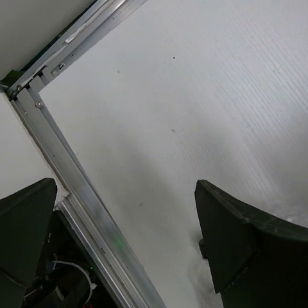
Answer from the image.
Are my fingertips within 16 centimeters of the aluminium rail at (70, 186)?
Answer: No.
